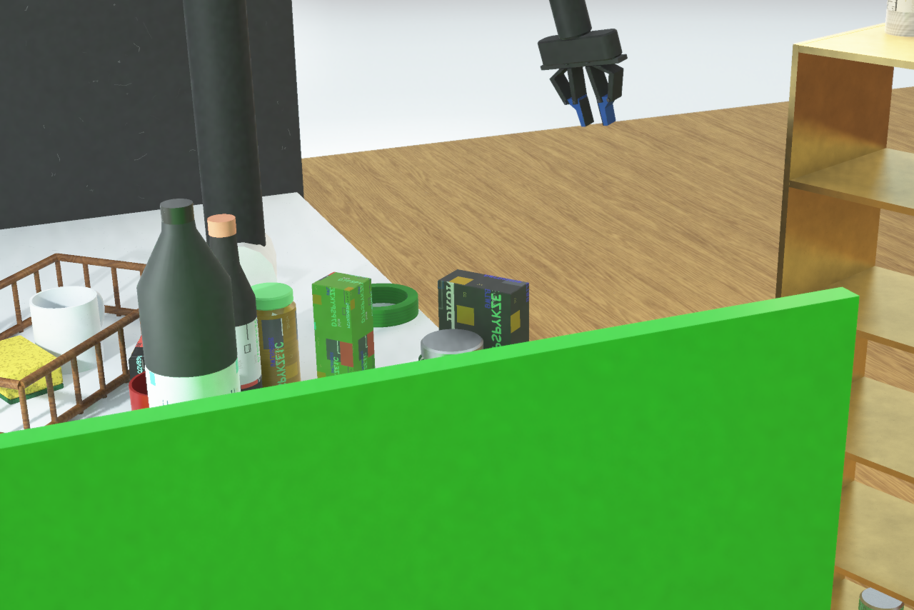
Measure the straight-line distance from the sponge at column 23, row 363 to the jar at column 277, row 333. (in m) 0.31
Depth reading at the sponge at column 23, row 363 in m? 1.61
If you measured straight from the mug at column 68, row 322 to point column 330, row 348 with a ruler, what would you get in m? 0.44
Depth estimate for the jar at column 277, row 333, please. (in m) 1.57
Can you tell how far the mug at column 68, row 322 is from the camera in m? 1.65
